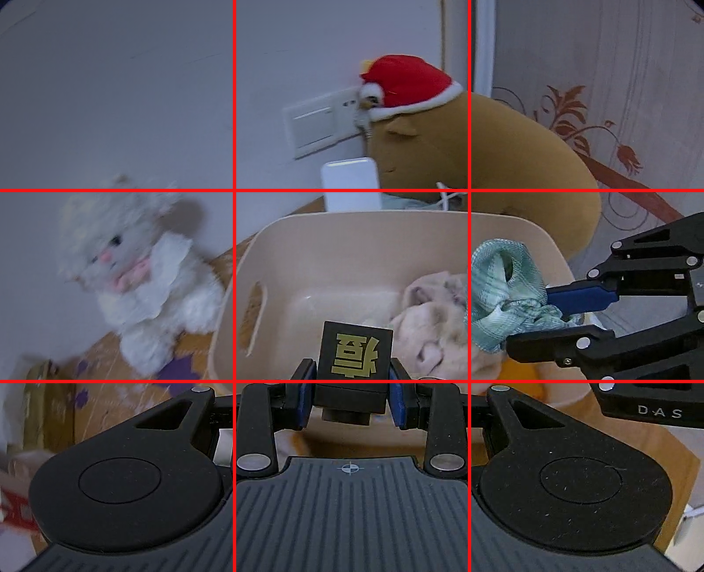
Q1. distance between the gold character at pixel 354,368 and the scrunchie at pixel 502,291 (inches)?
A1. 3.3 inches.

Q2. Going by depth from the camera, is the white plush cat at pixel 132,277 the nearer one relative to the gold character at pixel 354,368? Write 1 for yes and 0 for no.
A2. 0

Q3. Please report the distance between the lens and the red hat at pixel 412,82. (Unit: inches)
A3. 16.1 inches.

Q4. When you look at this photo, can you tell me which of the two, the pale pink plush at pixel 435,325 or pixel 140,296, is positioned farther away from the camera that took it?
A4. Pixel 140,296.

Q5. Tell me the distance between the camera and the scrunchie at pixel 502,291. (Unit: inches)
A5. 6.0 inches.

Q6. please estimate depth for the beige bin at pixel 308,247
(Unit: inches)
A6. 14.0 inches.

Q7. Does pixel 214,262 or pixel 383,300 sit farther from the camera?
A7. Pixel 214,262.

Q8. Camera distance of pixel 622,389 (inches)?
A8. 3.3 inches.

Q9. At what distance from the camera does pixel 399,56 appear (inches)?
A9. 16.5 inches.

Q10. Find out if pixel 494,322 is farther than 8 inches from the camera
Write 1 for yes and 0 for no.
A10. 0

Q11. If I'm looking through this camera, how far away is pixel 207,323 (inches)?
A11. 14.4 inches.

